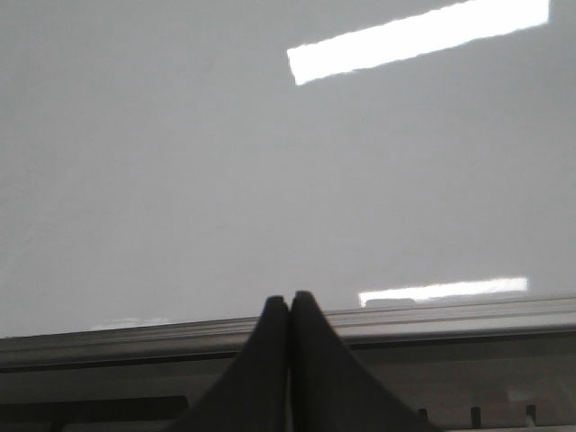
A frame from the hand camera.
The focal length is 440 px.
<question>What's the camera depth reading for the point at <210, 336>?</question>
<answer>Looks like 304 millimetres.</answer>
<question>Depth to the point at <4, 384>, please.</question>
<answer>That's 369 millimetres.</answer>
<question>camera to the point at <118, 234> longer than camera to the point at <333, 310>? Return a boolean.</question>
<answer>True</answer>
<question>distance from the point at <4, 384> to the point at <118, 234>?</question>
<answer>Best guess: 169 millimetres.</answer>
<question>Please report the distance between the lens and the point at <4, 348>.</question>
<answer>The point at <4, 348> sits about 342 millimetres away.</answer>
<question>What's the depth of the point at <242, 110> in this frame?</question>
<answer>Somewhere near 332 millimetres.</answer>
